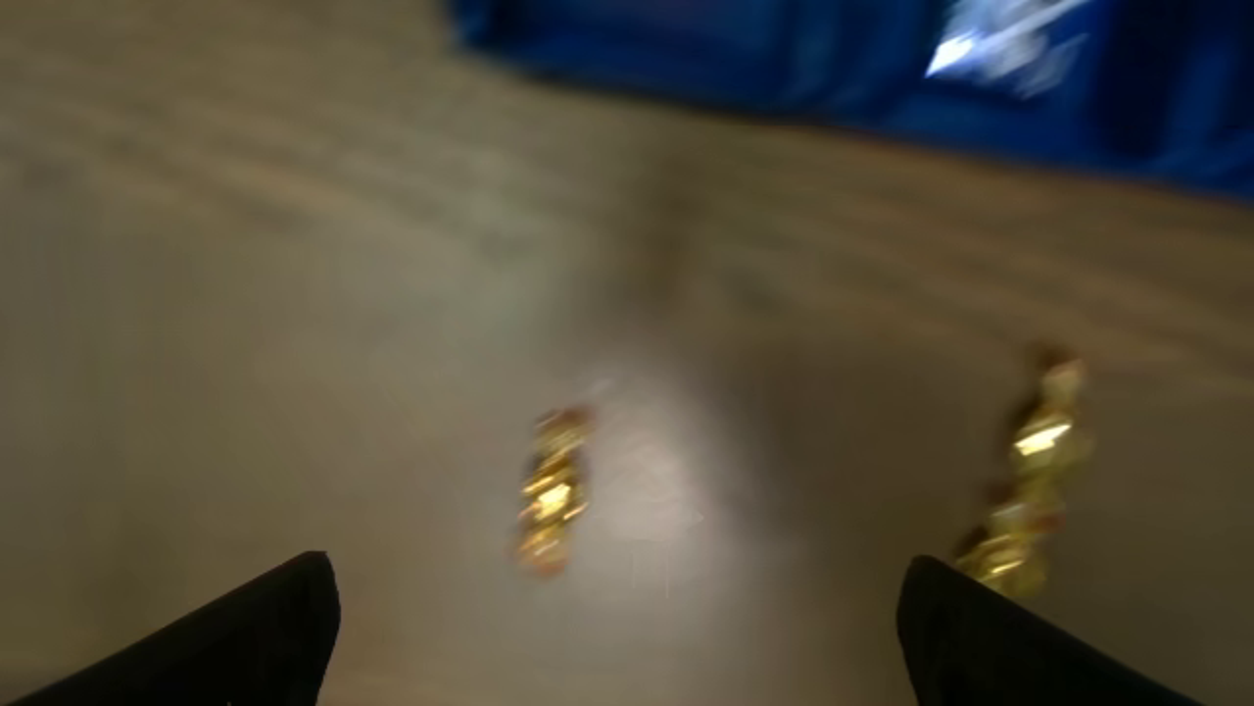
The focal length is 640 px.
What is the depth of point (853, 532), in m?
0.235
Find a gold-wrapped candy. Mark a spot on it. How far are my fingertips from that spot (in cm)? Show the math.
Where the fingertips would meet: pixel (625, 556), depth ≈ 9.9 cm
Gold-wrapped candy: pixel (555, 497), depth ≈ 23.8 cm
Forward = object depth - fingertip depth = 23.8 - 9.9 = 13.9 cm
Right of the fingertips ≈ -2.5 cm
Down from the fingertips ≈ 2.1 cm
Total distance = √(forward² + right² + down²) = √(13.9² + (-2.5)² + 2.1²) = 14.3 cm
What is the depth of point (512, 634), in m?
0.249
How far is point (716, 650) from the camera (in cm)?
24.4
